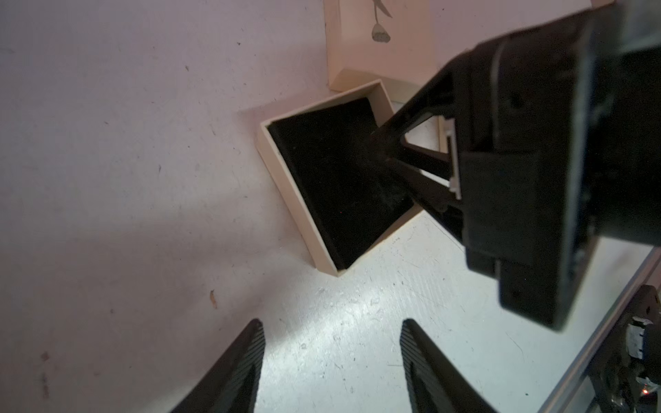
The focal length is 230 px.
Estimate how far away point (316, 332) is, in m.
0.145
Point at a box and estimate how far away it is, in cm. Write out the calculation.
Pixel: (308, 142)
Edge pixels: (315, 103), (370, 250)
Apparent size = sqrt((370 - 315)^2 + (250 - 103)^2) = 157 px
True size ≈ 8.7 cm
Depth = focal length * true size / apparent size = 230 * 8.7 / 157 = 12.7 cm
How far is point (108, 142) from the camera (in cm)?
11.6
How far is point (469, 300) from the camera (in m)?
0.199
